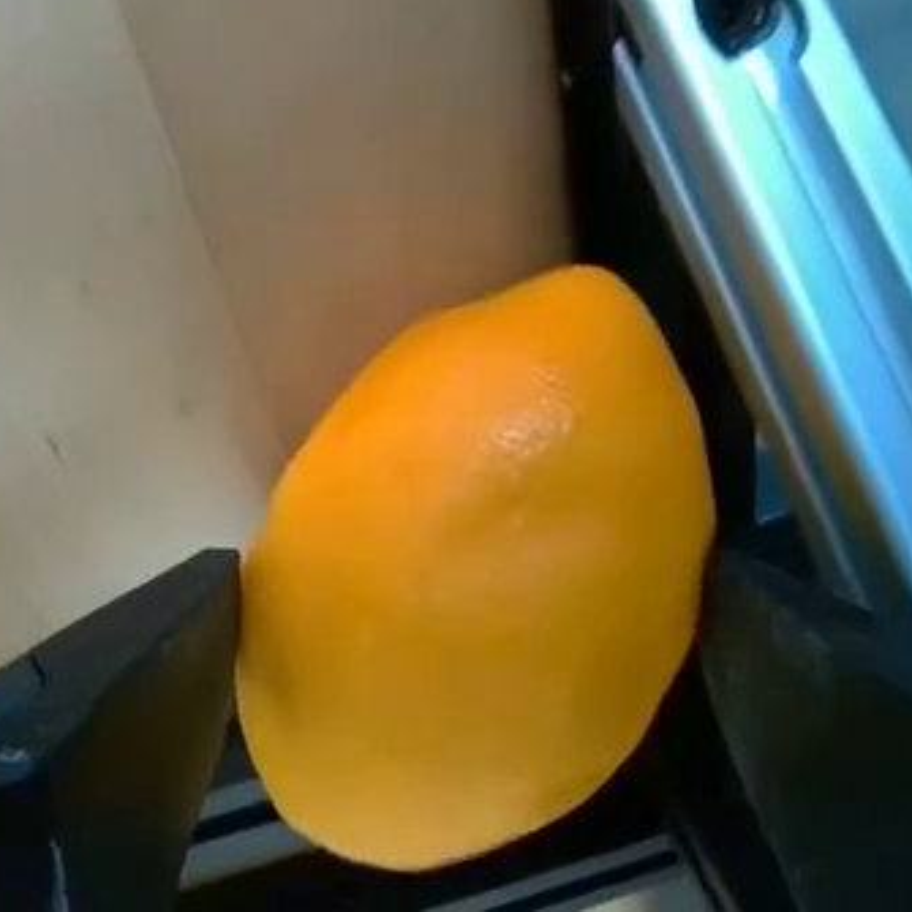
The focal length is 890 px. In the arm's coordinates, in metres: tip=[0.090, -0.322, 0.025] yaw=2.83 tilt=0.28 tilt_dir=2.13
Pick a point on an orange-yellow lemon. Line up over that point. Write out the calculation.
Orange-yellow lemon: pixel (477, 600)
Spot straight below the gripper: (443, 585)
Error right in the picture: about 0.000 m
Error up in the picture: about 0.009 m
Picture right, in the arm's axes = (cos(yaw), sin(yaw)) = (cos(2.83), sin(2.83)) = (-0.952, 0.307)
Picture up, in the arm's axes = (-sin(yaw), cos(yaw)) = (-0.307, -0.952)
Move = error right * picture right + error up * picture up = 0.000 * (-0.952, 0.307) + 0.009 * (-0.307, -0.952) = (-0.003, -0.009) m
Goal = tip + move = (0.090, -0.322) + (-0.003, -0.009) = (0.087, -0.331) m
Distance to move = sqrt((-0.003)^2 + (-0.009)^2) = 0.009 m
Lined up before moving (within 0.02 m)? 0.009 < 0.02, so yes
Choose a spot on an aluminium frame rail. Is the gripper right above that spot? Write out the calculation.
Aluminium frame rail: pixel (845, 341)
Spot straight below the gripper: (443, 585)
Error right in the picture: about 0.037 m
Error up in the picture: about 0.034 m
Picture right, in the arm's axes = (cos(yaw), sin(yaw)) = (cos(2.83), sin(2.83)) = (-0.952, 0.307)
Picture up, in the arm's axes = (-sin(yaw), cos(yaw)) = (-0.307, -0.952)
Move = error right * picture right + error up * picture up = 0.037 * (-0.952, 0.307) + 0.034 * (-0.307, -0.952) = (-0.046, -0.021) m
Goal = tip + move = (0.090, -0.322) + (-0.046, -0.021) = (0.044, -0.343) m
Distance to move = sqrt((-0.046)^2 + (-0.021)^2) = 0.051 m
Lined up (within 0.02 m)? 0.051 >= 0.02, so no
